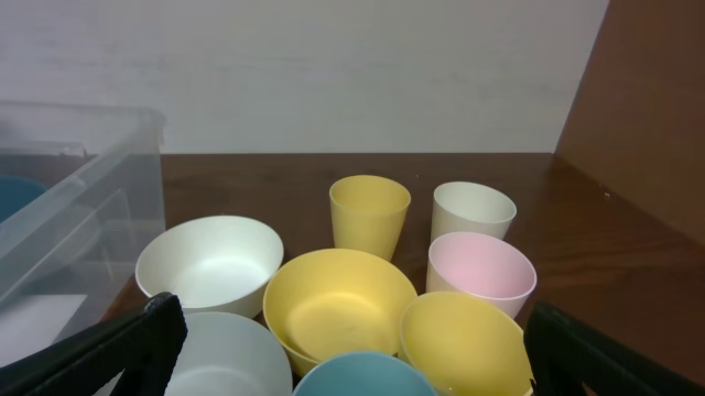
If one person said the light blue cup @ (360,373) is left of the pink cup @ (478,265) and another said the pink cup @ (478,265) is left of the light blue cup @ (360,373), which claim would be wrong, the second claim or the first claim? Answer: the second claim
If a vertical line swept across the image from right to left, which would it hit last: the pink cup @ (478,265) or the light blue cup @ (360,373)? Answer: the light blue cup
